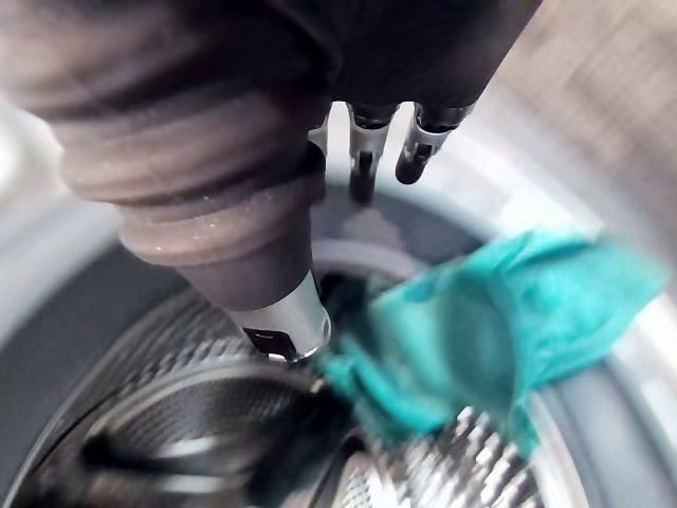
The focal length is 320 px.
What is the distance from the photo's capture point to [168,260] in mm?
64

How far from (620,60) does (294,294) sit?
430 mm

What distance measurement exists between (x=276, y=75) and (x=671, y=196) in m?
0.478

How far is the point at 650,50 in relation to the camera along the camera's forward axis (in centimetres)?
29.8

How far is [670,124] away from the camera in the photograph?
1.032ft

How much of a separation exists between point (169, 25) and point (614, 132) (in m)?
0.461

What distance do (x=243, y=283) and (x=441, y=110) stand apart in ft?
0.245

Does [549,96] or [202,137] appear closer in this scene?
[202,137]

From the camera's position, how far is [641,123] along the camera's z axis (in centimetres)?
32.7

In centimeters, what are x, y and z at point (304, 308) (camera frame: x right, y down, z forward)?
(-0.8, 1.4, 10.5)

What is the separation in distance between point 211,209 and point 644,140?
46.4 cm

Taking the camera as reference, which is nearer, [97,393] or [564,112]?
[97,393]

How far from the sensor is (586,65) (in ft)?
1.086

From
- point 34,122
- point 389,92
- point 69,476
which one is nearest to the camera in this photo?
point 389,92

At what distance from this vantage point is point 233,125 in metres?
0.053

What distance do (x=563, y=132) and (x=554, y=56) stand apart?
80 mm

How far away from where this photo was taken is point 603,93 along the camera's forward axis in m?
0.334

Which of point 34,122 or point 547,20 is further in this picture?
point 547,20

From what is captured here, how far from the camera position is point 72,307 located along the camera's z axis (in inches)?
6.09

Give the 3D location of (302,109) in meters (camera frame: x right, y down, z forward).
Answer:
(-0.005, -0.029, 0.060)

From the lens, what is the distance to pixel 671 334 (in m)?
0.209

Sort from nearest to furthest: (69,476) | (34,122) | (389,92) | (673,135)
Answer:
(389,92) < (69,476) < (34,122) < (673,135)

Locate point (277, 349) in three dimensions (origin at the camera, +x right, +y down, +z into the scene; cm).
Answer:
(-1.8, 3.0, 11.3)
